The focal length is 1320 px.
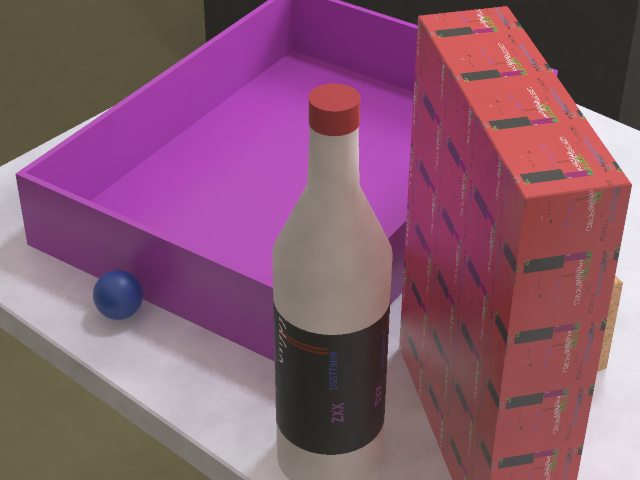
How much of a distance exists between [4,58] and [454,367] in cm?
205.6

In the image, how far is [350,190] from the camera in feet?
2.60

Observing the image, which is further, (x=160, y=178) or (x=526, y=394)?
(x=160, y=178)

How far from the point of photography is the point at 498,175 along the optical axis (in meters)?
0.74

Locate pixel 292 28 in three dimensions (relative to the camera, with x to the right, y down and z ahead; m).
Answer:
(-0.029, -0.220, 1.375)

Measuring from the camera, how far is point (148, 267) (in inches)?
41.53

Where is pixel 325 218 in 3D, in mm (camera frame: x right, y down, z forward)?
(3, -13, 795)

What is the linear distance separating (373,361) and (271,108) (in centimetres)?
49.8

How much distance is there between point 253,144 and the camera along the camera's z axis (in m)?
1.25

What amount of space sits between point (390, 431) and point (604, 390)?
6.67 inches

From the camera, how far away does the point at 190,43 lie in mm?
2797

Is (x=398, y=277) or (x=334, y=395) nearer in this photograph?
(x=334, y=395)

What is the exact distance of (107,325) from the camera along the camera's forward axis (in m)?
1.06

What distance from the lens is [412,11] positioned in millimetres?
2176

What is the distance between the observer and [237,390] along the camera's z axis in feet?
3.29

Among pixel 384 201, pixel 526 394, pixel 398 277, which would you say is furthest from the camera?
pixel 384 201

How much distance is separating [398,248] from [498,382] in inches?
10.79
